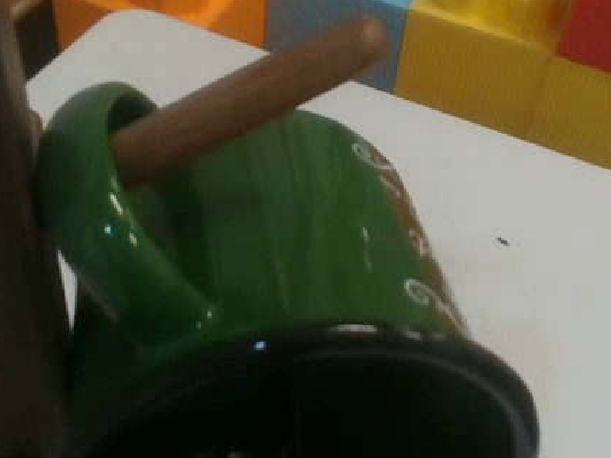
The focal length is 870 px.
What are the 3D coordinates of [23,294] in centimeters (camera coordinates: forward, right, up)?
(15.6, -4.9, -1.1)

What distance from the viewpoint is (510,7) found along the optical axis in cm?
85.5

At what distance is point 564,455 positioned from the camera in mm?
434

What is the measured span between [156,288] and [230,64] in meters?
0.473

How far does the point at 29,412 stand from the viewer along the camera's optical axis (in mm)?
180

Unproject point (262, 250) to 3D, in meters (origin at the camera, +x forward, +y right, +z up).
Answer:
(0.156, -0.008, -0.004)

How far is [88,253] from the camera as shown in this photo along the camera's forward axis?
14.3 cm

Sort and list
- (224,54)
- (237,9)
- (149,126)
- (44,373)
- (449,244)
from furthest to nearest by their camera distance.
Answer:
(237,9), (224,54), (449,244), (44,373), (149,126)

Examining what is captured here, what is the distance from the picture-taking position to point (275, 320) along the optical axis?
0.474ft

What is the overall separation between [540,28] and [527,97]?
69mm

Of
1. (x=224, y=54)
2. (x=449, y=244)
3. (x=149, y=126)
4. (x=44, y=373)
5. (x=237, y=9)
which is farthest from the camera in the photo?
(x=237, y=9)

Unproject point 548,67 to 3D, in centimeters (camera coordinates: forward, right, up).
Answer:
(85.1, 23.8, 15.9)

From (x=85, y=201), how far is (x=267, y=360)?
39 millimetres

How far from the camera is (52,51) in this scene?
84.9cm

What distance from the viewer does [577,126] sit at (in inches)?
34.58

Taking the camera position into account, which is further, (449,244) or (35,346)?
(449,244)

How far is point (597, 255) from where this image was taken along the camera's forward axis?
0.527 m

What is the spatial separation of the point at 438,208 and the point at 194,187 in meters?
0.388

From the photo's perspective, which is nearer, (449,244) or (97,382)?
(97,382)

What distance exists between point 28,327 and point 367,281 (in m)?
0.063

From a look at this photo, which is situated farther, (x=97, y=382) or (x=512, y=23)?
(x=512, y=23)

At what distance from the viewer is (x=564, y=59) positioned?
32.99 inches
